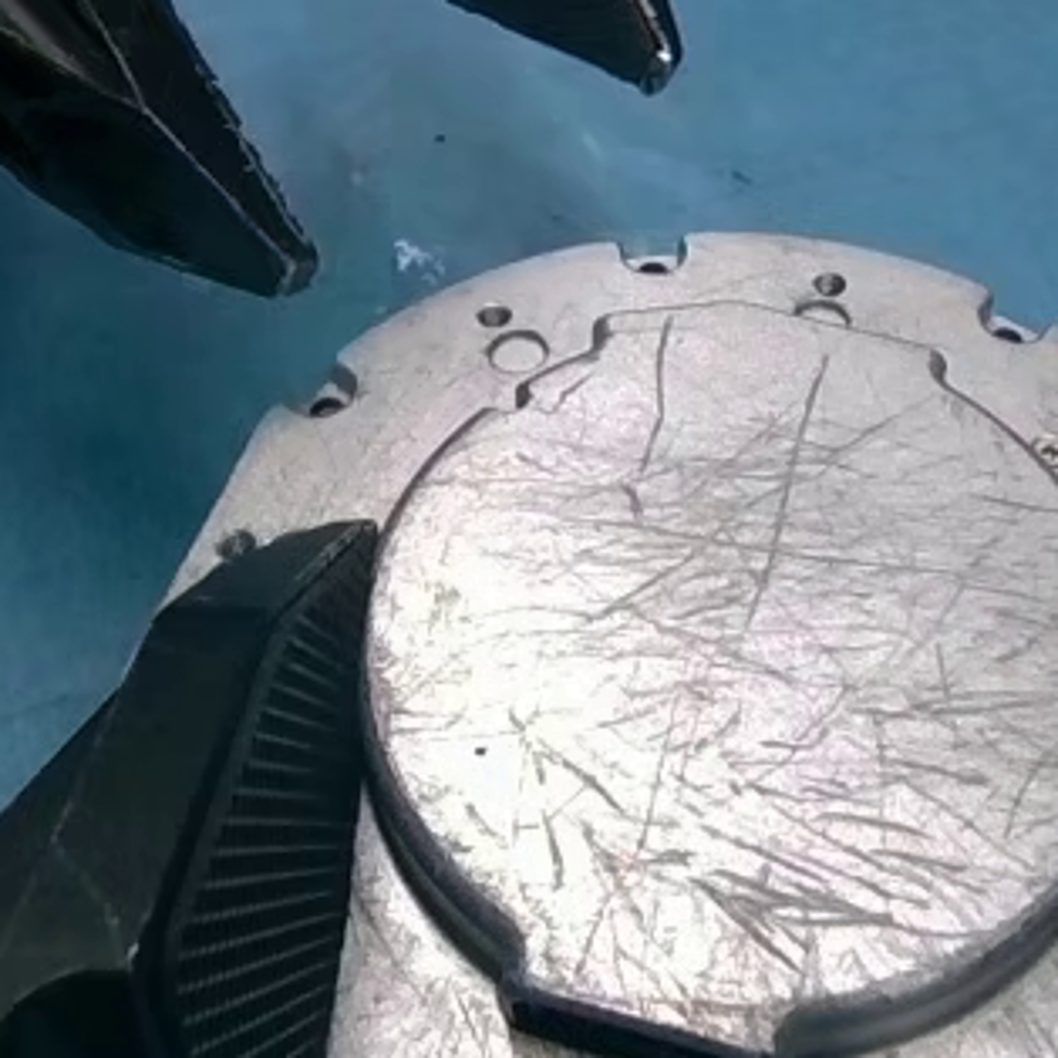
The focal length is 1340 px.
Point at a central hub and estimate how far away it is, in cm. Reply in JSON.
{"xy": [753, 719], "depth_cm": 9.1}
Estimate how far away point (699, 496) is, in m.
0.104
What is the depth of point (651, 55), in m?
0.132
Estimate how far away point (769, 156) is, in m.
0.200
